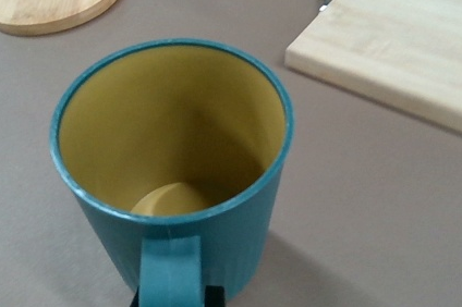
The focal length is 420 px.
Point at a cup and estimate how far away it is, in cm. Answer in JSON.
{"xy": [172, 131], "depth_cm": 19.9}
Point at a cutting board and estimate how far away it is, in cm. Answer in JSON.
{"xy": [394, 40], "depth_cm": 29.7}
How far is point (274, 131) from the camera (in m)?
0.158
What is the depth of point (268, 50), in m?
0.329
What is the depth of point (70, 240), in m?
0.241
